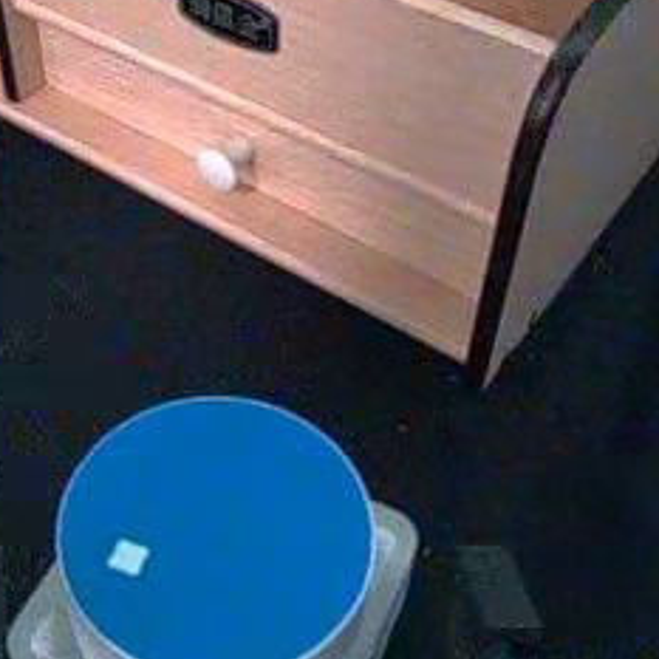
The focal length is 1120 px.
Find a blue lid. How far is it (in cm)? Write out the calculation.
Location: (213, 518)
Opposite edges: (57, 540), (371, 540)
Span in pixels = 371 - 57 = 314 px
Real span ≈ 5.2 cm
Depth = focal length · real span / span in pixels = 1120 · 5.2 / 314 = 18.5 cm
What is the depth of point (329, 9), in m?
0.246
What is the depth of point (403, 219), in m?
0.276
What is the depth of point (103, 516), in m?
0.189
